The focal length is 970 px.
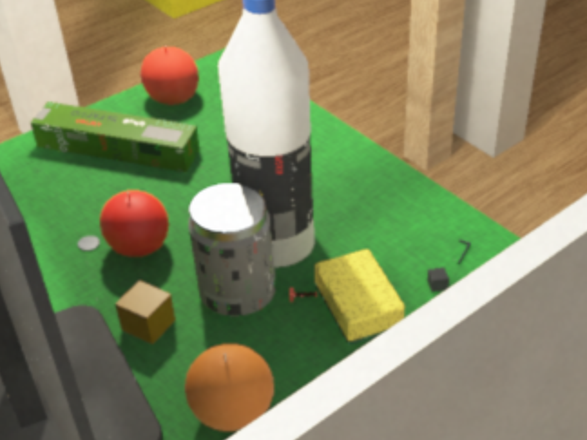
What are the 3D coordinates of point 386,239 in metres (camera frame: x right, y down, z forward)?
(0.110, 0.023, 1.148)

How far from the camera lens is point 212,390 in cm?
89.7

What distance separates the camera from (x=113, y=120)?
1278 millimetres

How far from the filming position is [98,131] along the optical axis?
4.137 ft

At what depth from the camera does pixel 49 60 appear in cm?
263.1

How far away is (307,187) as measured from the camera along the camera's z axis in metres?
1.073

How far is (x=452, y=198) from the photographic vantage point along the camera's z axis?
1.204 m

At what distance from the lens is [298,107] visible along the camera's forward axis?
0.999 meters

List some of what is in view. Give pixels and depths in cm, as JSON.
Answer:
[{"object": "block", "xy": [145, 312], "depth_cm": 101.5}, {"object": "box", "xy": [116, 136], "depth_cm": 125.2}]

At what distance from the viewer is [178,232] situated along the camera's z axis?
1170mm
